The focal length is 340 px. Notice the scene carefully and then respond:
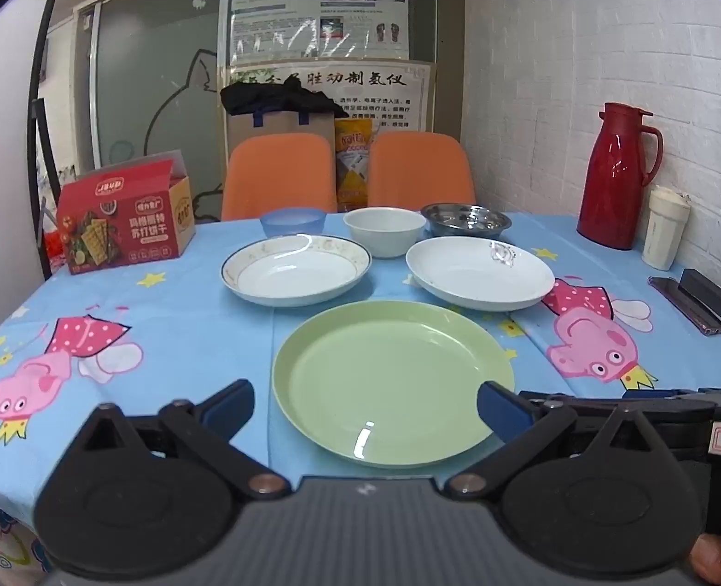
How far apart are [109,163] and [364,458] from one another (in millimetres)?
1847

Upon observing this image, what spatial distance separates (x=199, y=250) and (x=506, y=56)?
3.870ft

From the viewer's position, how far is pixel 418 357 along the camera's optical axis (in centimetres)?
28.0

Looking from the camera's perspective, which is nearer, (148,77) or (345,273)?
(345,273)

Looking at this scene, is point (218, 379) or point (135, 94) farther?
point (135, 94)

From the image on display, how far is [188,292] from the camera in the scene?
14.96 inches

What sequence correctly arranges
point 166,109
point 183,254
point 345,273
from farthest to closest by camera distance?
1. point 166,109
2. point 183,254
3. point 345,273

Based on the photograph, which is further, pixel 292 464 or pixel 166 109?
pixel 166 109

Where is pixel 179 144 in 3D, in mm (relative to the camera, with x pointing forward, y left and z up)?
(1332, 848, 694)

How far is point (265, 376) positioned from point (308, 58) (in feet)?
4.715

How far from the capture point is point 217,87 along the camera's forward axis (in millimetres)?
1218

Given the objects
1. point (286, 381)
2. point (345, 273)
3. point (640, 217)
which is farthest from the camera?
point (640, 217)

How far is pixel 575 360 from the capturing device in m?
0.270

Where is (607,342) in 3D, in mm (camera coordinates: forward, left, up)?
(283, -254, -50)

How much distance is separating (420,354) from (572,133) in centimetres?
82.9

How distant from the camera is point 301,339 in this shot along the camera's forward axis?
28.6 cm

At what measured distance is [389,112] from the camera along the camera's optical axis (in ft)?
4.486

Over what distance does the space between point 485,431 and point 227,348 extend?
224mm

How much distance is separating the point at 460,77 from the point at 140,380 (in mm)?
1620

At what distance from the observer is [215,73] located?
1197 mm

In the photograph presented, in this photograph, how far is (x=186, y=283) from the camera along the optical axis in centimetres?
40.1

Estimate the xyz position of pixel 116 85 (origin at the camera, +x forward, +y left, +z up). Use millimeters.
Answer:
(1112, 1189, 1007)

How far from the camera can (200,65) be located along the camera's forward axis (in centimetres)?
116.6
